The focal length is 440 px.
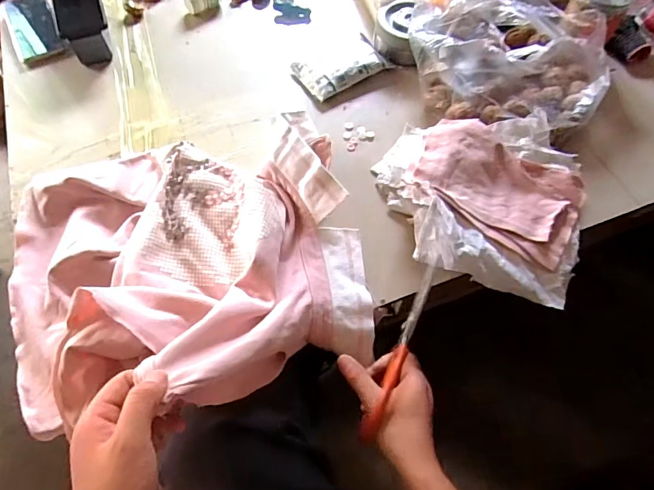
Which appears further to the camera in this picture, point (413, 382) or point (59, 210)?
point (59, 210)

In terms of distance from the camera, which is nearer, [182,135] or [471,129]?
[471,129]

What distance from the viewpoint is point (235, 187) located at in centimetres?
53.2

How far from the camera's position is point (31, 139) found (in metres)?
0.636

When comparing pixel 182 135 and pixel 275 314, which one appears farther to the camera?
pixel 182 135

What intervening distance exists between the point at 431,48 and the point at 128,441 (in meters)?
0.583

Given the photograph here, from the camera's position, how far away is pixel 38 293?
0.516 meters

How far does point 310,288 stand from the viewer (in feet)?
1.608

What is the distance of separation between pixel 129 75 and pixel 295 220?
387 mm

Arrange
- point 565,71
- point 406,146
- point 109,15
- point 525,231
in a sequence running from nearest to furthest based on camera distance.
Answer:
point 525,231 < point 406,146 < point 565,71 < point 109,15

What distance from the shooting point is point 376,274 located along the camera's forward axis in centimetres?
54.2

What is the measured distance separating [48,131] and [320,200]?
0.431m

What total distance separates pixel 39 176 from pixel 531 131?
65.2 centimetres

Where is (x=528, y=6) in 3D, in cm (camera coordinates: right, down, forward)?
(31.9, -37.7, 69.8)

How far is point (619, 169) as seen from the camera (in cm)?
62.5

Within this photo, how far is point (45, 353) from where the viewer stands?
489mm

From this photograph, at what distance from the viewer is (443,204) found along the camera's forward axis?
52.0 centimetres

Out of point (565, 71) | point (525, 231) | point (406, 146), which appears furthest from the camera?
point (565, 71)

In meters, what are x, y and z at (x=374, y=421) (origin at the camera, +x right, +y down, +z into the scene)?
(0.043, 0.161, 0.403)

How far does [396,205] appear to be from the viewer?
580 mm

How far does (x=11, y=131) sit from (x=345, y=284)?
538 millimetres

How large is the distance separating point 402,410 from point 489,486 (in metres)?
0.573

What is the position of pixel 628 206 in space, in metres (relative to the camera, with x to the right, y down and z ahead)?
(0.404, -0.052, 0.590)
